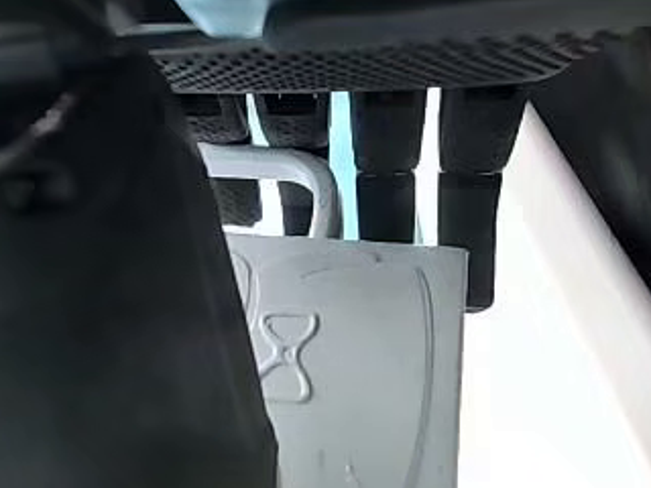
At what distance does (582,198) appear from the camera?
402mm

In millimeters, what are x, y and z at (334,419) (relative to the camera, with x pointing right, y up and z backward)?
(2, -32, -111)

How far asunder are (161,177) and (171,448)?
2.5 cm

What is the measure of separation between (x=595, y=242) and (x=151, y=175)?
36.3 centimetres

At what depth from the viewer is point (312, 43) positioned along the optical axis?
0.200 ft

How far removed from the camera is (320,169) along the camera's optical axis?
0.137 metres

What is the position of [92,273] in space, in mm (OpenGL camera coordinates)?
(-19, -3, -52)

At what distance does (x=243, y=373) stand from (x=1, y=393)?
0.022 m

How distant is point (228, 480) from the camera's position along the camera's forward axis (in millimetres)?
62

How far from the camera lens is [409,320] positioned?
0.376 ft

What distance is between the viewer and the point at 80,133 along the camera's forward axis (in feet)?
0.163

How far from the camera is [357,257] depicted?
0.118m

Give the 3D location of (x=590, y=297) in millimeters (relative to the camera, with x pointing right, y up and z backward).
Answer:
(150, -31, -346)

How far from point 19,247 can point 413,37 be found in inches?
1.59

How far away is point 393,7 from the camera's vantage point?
0.179ft

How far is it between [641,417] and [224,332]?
11.60 inches

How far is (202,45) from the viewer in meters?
0.064
